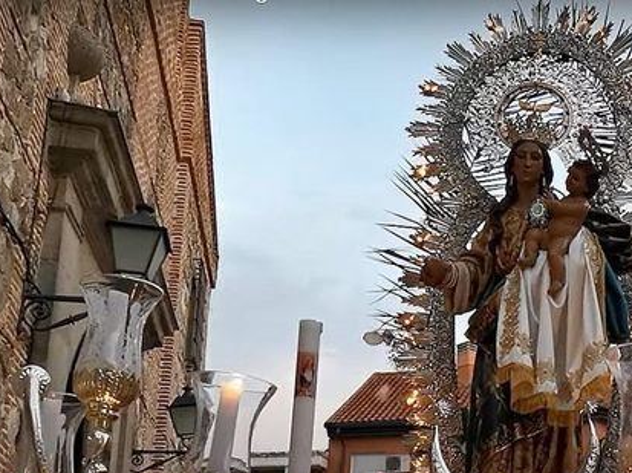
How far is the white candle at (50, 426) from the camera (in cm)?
353.5
